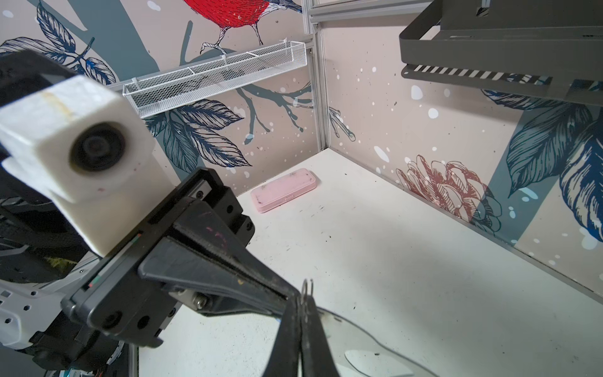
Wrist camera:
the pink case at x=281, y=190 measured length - 20.3 centimetres
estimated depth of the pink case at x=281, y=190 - 65.9 centimetres
